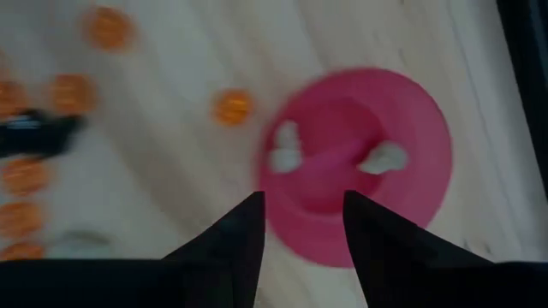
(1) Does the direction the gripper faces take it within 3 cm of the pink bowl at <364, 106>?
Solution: No
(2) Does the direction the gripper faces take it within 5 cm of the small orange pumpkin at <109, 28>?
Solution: No
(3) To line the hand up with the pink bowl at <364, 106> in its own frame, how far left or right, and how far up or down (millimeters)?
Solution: 48 mm right and 21 mm up
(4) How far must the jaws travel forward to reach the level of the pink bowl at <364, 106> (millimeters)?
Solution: 92 mm
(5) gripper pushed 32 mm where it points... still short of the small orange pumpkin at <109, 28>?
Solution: Yes
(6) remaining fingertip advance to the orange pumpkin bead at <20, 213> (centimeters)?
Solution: 5.3 cm
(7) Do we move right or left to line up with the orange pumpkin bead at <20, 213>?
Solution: Left
